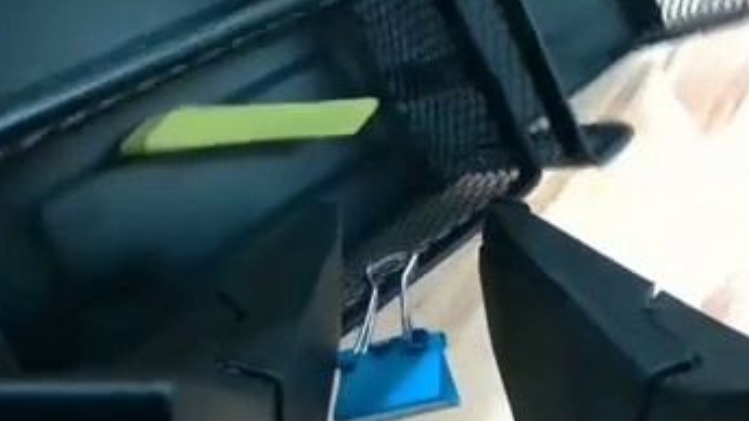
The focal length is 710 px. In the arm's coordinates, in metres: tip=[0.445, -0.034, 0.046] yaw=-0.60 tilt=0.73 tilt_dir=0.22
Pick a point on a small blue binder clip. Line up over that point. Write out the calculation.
Small blue binder clip: at (413, 391)
Where the gripper would land: (272, 236)
Offset right in the image ≈ -0.009 m (measured parallel to the ground, though from here the point appears right of the landing spot)
Offset up in the image ≈ -0.020 m
Image right, in the arm's axes = (cos(yaw), sin(yaw)) = (cos(-0.60), sin(-0.60)) = (0.825, -0.565)
Image up, in the arm's axes = (-sin(yaw), cos(yaw)) = (0.565, 0.825)
Move = offset right * image right + offset up * image up = -0.009 * (0.825, -0.565) + (-0.020) * (0.565, 0.825) = (-0.019, -0.011) m
New position = tip + move = (0.445, -0.034) + (-0.019, -0.011) = (0.426, -0.045) m
Length of the move = sqrt((-0.019)^2 + (-0.011)^2) = 0.022 m
Lined up before moving (within 0.02 m)? 0.022 >= 0.02, so no
